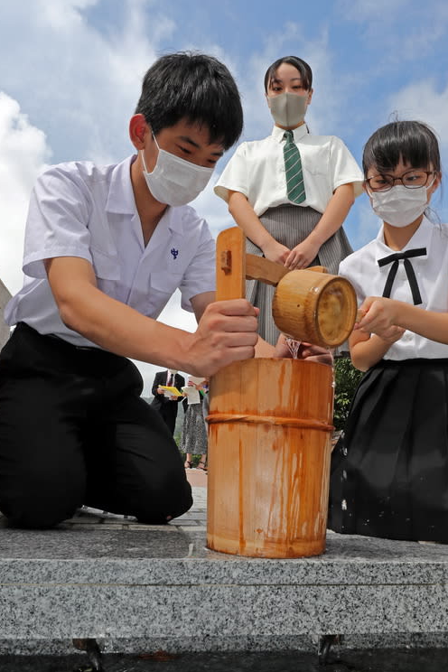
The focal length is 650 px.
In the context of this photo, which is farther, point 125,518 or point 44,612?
point 125,518

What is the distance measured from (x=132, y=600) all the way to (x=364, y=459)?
3.57 feet

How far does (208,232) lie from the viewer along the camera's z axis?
2819mm

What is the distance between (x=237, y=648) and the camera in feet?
5.95

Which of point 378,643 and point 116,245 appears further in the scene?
point 116,245

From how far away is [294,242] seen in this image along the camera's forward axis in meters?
3.47

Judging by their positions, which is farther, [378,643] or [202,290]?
[202,290]

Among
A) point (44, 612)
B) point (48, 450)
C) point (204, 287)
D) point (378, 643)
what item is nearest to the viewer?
point (44, 612)

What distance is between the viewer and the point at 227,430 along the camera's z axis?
1.51 meters

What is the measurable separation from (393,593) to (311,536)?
0.72 feet

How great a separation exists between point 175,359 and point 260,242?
180 centimetres

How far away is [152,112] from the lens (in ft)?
7.00

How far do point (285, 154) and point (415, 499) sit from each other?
2.15 metres

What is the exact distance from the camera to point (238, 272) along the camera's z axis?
1.55 meters

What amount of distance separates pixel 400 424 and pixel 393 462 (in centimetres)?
14

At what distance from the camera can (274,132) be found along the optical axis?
372 cm

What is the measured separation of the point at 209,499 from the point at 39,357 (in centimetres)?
107

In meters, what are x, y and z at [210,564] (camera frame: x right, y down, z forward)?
(-0.03, 0.48, 1.36)

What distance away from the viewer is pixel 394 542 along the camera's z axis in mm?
1928

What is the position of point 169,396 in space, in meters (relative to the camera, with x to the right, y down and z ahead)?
(-0.82, 0.90, 9.84)

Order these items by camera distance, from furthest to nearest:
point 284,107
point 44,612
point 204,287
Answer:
point 284,107, point 204,287, point 44,612

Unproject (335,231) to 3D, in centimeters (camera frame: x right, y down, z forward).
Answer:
(59, -55, 343)

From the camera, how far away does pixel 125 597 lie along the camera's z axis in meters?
1.34
